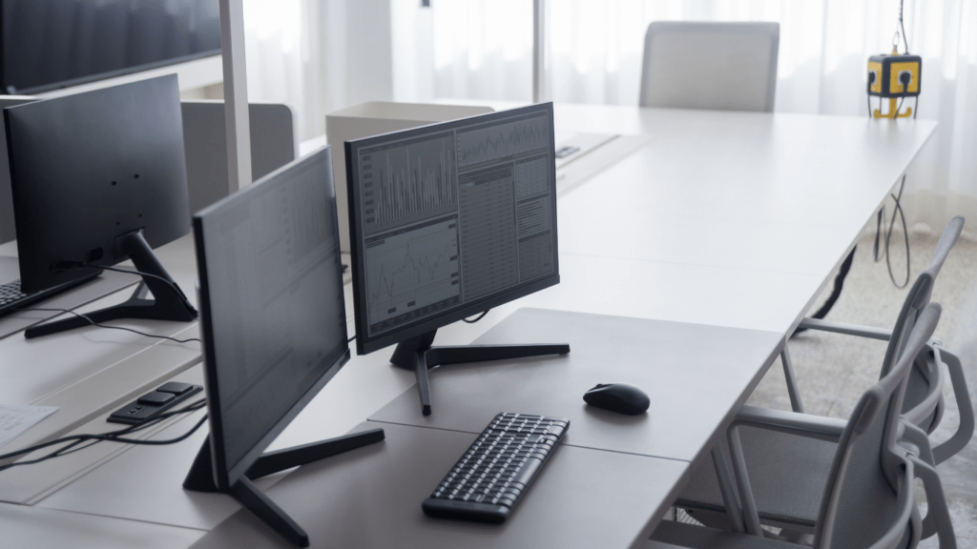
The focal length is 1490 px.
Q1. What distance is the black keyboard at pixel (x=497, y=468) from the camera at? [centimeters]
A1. 203.2

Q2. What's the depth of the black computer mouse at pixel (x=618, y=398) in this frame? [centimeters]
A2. 221.7

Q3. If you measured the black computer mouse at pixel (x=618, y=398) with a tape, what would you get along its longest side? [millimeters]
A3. 101

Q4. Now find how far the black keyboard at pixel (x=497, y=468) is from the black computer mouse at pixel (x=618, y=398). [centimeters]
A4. 27.0

